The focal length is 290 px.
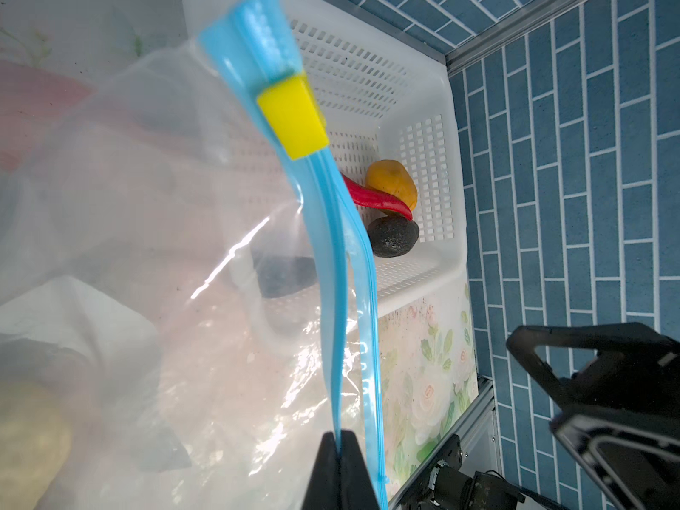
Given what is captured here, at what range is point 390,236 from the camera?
1.206 ft

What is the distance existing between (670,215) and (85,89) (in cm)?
79.4

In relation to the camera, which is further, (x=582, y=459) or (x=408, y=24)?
(x=408, y=24)

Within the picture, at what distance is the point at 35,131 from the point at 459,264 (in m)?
0.451

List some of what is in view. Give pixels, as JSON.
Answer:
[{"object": "zipper", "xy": [332, 283]}]

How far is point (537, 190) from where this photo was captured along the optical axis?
2.014ft

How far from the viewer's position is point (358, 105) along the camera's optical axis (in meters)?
0.401

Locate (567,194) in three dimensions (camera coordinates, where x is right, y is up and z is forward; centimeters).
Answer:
(44.9, 10.8, 58.1)

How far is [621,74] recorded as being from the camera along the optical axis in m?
0.512

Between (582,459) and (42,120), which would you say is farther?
(42,120)

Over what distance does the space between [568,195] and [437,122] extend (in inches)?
14.45

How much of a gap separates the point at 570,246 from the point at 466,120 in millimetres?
341

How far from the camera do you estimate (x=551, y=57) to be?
1.875 feet

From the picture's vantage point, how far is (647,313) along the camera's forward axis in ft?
1.707

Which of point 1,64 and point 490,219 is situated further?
point 490,219

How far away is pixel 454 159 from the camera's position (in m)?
0.405

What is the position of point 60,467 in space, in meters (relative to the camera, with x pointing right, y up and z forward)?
(-0.184, -0.130, 0.175)

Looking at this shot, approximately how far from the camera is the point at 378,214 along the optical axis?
42.4 centimetres
